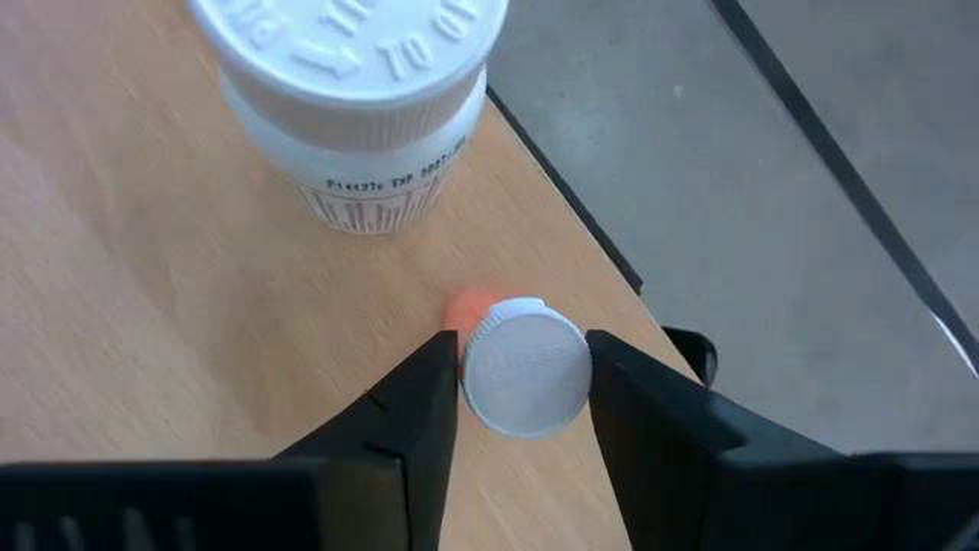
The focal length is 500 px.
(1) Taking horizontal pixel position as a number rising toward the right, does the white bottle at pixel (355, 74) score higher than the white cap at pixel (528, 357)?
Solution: no
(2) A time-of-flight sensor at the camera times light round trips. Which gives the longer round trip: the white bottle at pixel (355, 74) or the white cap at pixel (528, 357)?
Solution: the white cap
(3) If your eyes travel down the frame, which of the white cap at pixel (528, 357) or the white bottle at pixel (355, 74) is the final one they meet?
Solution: the white cap
